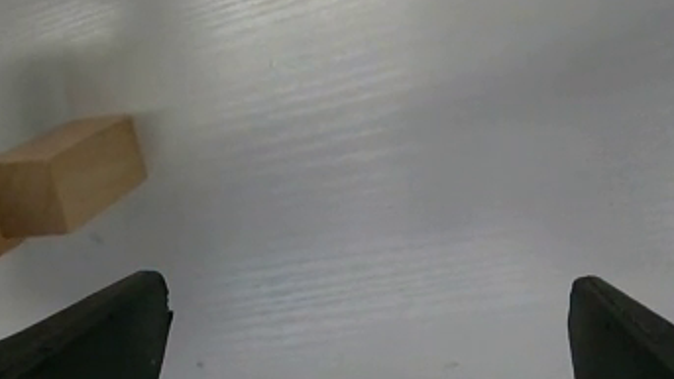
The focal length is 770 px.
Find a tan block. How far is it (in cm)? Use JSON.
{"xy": [65, 177], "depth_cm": 23.1}
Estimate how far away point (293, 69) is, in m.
0.25
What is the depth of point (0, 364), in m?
0.10
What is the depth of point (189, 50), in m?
0.26
